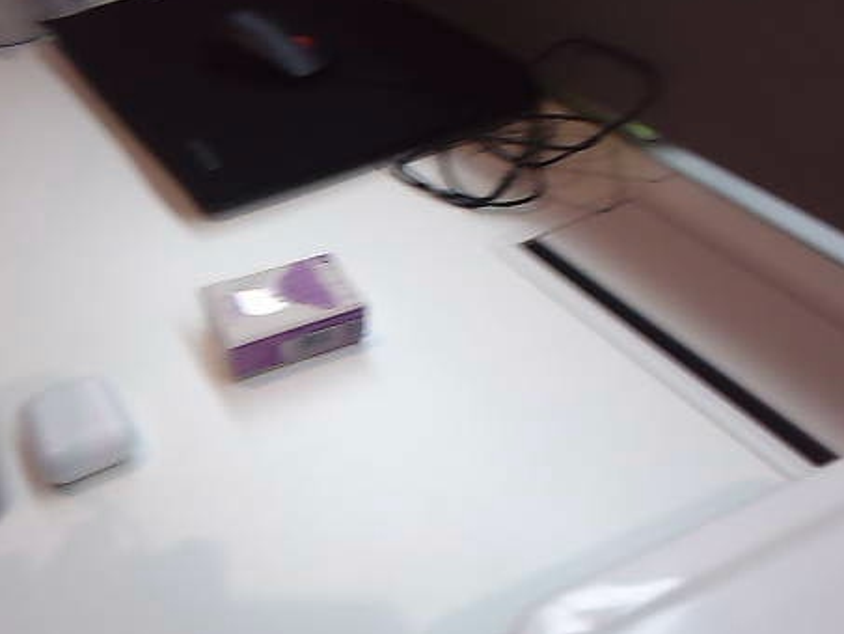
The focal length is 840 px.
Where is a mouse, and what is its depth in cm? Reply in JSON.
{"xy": [295, 55], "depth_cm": 62.8}
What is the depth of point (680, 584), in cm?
16.0
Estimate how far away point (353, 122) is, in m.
0.59
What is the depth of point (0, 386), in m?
0.44
